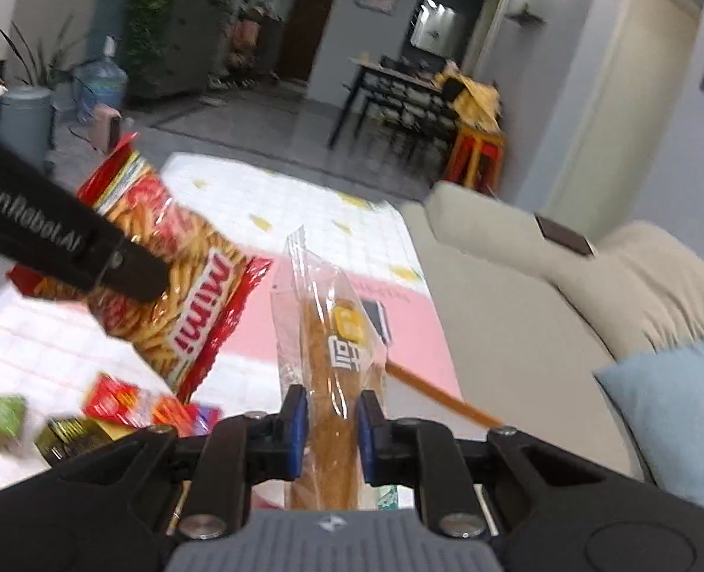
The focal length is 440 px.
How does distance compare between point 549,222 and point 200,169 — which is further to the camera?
point 549,222

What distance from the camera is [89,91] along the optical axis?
7.096ft

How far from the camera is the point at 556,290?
1049 mm

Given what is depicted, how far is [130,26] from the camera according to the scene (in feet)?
7.737

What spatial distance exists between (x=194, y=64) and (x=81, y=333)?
3.557 meters

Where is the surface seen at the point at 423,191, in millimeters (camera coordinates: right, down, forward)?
(529, -698, 3200)

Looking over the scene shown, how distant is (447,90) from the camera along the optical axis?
301.7 cm

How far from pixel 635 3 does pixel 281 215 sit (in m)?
2.675

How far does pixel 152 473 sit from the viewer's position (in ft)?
0.223

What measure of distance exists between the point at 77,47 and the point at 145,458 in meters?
2.879

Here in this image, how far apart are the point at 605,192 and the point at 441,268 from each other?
2206mm

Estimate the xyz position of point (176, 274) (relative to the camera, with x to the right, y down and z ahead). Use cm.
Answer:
(-6.5, -0.4, 15.6)

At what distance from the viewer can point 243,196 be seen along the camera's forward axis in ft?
3.061

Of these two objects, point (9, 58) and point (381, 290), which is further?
point (9, 58)

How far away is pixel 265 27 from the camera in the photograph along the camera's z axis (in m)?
4.943

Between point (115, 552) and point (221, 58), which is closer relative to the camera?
point (115, 552)

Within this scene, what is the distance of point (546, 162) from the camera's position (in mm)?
2429
